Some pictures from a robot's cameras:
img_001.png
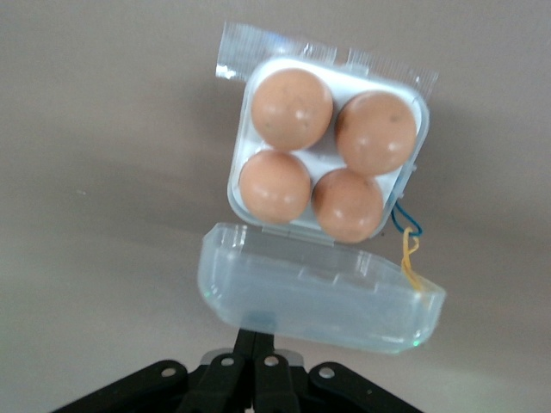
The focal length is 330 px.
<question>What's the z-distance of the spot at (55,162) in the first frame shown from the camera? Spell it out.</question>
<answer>nine inches</answer>
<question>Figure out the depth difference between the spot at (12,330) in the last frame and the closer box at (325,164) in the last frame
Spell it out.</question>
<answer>five inches</answer>
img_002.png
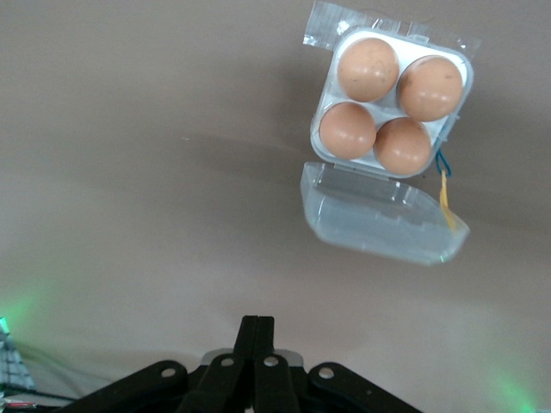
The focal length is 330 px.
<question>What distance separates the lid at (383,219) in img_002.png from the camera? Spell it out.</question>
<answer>ten inches</answer>
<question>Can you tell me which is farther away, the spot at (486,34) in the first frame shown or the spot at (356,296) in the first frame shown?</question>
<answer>the spot at (486,34) in the first frame shown</answer>
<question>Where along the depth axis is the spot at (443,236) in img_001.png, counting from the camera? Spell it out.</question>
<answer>ten inches</answer>
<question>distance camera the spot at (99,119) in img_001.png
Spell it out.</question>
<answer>eight inches</answer>
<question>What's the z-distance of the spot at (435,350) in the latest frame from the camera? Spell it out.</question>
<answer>nineteen inches</answer>
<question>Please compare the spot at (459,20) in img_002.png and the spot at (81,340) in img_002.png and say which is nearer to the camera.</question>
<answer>the spot at (459,20) in img_002.png</answer>
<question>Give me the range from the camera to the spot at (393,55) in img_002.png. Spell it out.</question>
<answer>nine inches</answer>
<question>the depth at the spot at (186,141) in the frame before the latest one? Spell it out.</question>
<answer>nine inches</answer>
